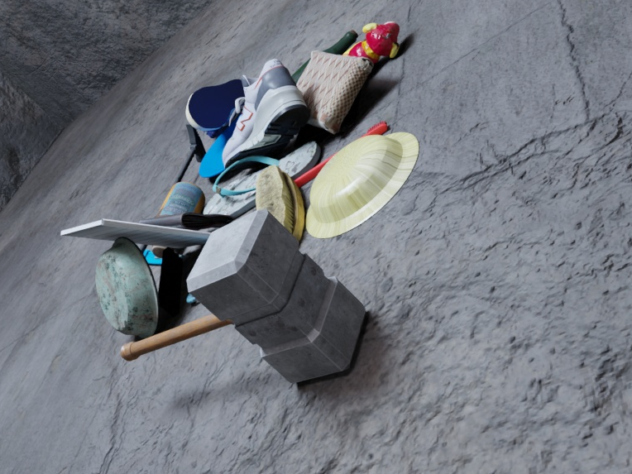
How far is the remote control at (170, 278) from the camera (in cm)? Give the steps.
Edges: (172, 249), (169, 317)
Real span parallel to the image plane ≈ 10.6 cm
Span in the image = √((172 − 169)² + (317 − 249)²) = 68 px
Focal length ≈ 760 px
Distance = focal length × real span ÷ span in the image = 760 × 10.6 ÷ 68 = 118.5 cm
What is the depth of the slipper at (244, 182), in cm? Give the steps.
Edges: (209, 213), (314, 141)
Real span parallel to the image plane ≈ 20.5 cm
Span in the image = √((314 − 209)² + (213 − 141)²) = 127 px
Distance = focal length × real span ÷ span in the image = 760 × 20.5 ÷ 127 = 122.7 cm
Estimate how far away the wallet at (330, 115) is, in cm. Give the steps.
Edges: (296, 84), (363, 84)
Real span parallel to the image plane ≈ 10.8 cm
Span in the image = 363 − 296 = 67 px
Distance = focal length × real span ÷ span in the image = 760 × 10.8 ÷ 67 = 122.5 cm
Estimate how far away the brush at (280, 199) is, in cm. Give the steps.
Edges: (267, 167), (301, 240)
Real span parallel to the image plane ≈ 11.3 cm
Span in the image = √((301 − 267)² + (240 − 167)²) = 81 px
Distance = focal length × real span ÷ span in the image = 760 × 11.3 ÷ 81 = 106.0 cm
